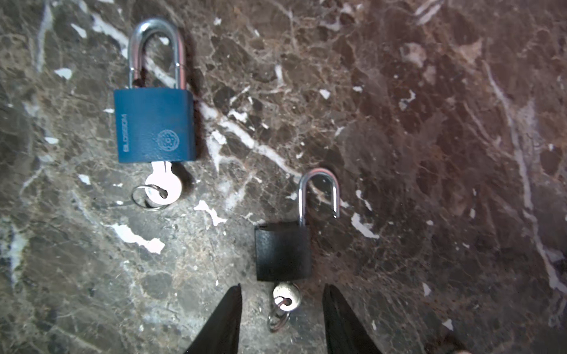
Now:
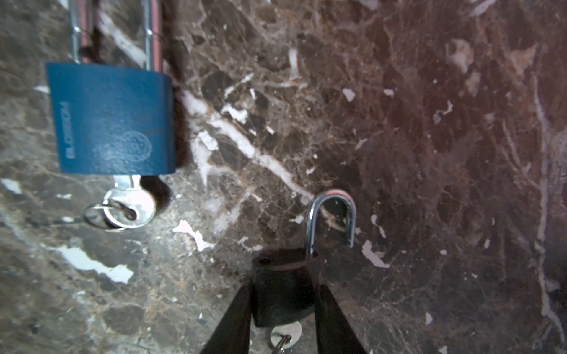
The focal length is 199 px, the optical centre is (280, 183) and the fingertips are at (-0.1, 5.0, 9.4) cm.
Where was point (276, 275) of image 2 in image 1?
[271, 238]
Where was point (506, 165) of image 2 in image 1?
[476, 140]
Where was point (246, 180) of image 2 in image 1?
[248, 166]
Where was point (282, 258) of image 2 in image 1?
[277, 226]
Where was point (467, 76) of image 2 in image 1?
[423, 70]
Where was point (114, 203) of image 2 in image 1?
[152, 185]
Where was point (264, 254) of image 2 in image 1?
[266, 227]
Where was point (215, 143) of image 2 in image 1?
[224, 139]
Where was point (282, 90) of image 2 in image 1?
[272, 95]
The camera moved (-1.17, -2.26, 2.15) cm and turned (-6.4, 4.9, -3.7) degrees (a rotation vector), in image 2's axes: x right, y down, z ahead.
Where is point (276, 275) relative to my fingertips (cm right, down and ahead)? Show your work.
In image 1: (271, 238)
Lens distortion: small
With the camera's turn undone = (271, 238) rotated by (6.4, -4.9, 3.7) degrees = (251, 214)
Disparity in y = 214 − 275 = -61 px
Pixels from centre = 214 − 183 = 31 px
Depth = (focal length × move down − pixels from centre × move ahead) / disparity = (199 × (-2.26) − 31 × 2.15) / (-61) = (-449.74 − 66.65) / (-61) = -516.39 / (-61) = 8.5 cm
Right of the camera ≈ -0.2 cm
Down from the camera ≈ 3.7 cm
Offset = (right, down, depth) − fingertips = (-0.2, 3.7, 8.5) − (-0.1, 5.0, 9.4) = (-0.1, -1.3, -0.9) cm
Would the fingertips close on that exact spot? maybe
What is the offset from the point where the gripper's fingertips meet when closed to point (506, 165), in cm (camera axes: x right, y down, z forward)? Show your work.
In image 1: (476, 140)
Lens distortion: small
With the camera's turn undone = (476, 140) rotated by (6.4, -4.9, 3.7) degrees = (452, 132)
Disparity in x = 452 − 506 = -54 px
Pixels from centre = 452 − 280 = 172 px
Depth = (focal length × move right − pixels from centre × move ahead) / disparity = (199 × (-1.17) − 172 × 2.15) / (-54) = (-232.83 − 369.8) / (-54) = -602.63 / (-54) = 11.2 cm
Right of the camera = (x − centre x) × depth / focal length = (506 − 280) × 11.2 / 199 = 12.7 cm
Down from the camera = (y − centre y) × depth / focal length = (165 − 183) × 11.2 / 199 = -1.0 cm
Offset = (right, down, depth) − fingertips = (12.7, -1.0, 11.2) − (-0.1, 5.0, 9.4) = (12.8, -6.0, 1.8) cm
Would the fingertips close on that exact spot? no
